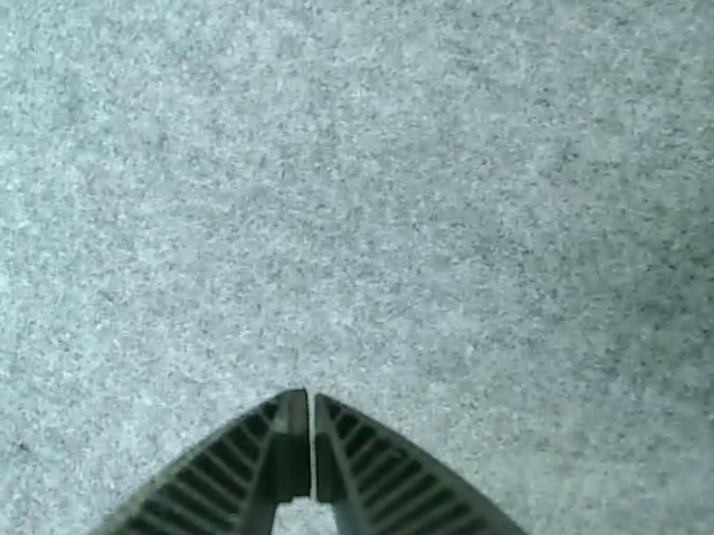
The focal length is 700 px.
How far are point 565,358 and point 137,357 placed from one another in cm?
19.0

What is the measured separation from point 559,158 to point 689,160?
1.98 inches

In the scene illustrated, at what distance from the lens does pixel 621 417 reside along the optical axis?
0.279 meters

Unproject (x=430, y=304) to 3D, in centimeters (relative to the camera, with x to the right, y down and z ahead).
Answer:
(3.1, 1.6, 29.8)

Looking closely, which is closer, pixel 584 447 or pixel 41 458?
pixel 584 447

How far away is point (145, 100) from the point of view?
1.104 ft

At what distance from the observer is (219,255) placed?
320 millimetres

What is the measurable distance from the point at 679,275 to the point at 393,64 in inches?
5.89

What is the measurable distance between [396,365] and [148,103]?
6.76 inches

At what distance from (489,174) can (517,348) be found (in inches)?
2.92

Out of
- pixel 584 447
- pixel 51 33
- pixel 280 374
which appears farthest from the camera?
pixel 51 33

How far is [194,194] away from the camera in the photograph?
12.85 inches

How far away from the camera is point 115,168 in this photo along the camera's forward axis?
13.18 inches

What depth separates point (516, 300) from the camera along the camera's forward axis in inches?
11.50

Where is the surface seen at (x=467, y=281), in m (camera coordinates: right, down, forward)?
(0.047, 0.006, 0.297)

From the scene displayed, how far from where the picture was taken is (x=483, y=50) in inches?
12.14

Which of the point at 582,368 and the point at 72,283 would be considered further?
the point at 72,283

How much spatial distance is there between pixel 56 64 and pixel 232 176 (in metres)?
0.109

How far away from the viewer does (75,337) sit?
328 mm

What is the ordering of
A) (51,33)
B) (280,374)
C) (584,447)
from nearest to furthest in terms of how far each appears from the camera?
(584,447), (280,374), (51,33)

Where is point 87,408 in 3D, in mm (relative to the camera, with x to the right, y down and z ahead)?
(-125, 66, 322)

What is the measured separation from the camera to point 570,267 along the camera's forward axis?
29.0cm

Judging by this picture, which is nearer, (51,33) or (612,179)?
(612,179)
